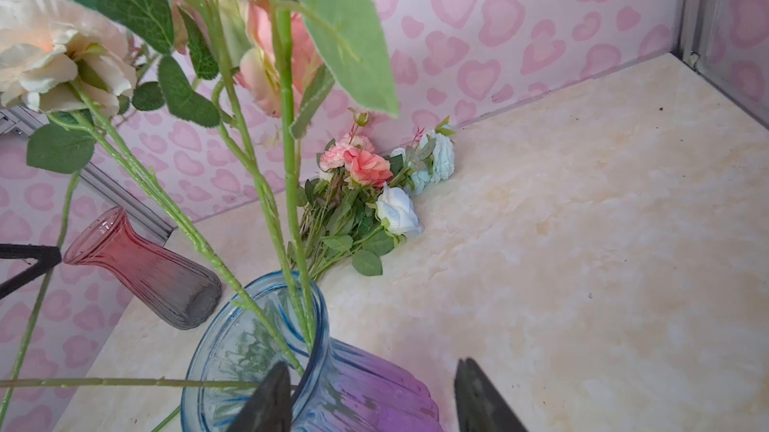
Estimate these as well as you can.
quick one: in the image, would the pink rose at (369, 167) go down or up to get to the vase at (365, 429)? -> Down.
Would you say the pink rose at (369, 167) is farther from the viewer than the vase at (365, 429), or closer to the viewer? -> Farther.
